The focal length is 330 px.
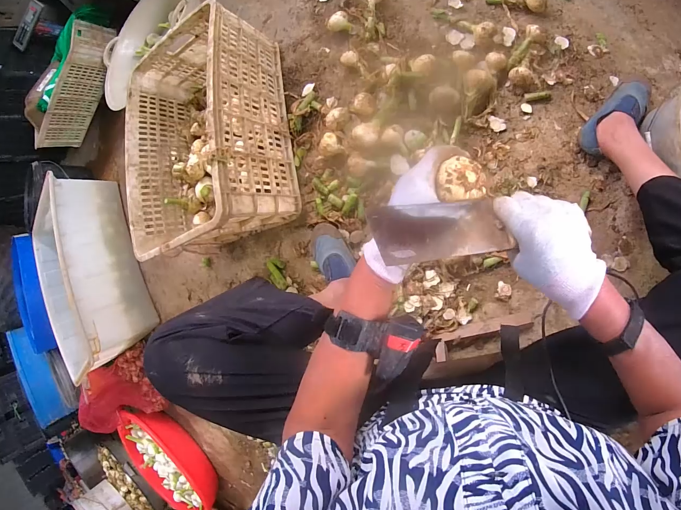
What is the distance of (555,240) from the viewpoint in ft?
0.783

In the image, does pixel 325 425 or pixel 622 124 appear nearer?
pixel 325 425

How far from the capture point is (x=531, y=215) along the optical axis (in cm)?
24.7

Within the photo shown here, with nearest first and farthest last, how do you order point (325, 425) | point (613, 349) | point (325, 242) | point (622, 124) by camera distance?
point (613, 349) → point (325, 425) → point (622, 124) → point (325, 242)

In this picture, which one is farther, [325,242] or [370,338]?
[325,242]

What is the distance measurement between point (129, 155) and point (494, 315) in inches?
36.67

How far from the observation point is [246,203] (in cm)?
60.3

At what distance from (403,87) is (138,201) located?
2.188 ft

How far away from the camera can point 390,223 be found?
27.7 centimetres

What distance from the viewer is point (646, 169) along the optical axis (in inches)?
14.48

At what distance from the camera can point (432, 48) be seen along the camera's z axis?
607 mm

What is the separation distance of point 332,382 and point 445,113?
556 millimetres

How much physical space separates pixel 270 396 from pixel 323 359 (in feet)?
0.410

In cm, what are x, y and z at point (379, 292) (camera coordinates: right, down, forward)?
(3.9, 3.8, 33.2)

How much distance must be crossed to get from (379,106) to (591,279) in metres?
0.570

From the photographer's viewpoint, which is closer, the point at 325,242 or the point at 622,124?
the point at 622,124

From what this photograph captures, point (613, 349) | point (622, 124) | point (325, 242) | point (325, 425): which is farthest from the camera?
point (325, 242)

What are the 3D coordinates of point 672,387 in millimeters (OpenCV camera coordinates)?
(327, 143, 185)

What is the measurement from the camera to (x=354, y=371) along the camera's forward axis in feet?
1.105

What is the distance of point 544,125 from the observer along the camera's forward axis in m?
0.547

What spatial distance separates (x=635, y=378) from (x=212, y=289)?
3.315 feet

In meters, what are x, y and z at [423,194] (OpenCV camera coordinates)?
(0.079, -0.059, 0.310)

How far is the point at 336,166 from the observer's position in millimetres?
740
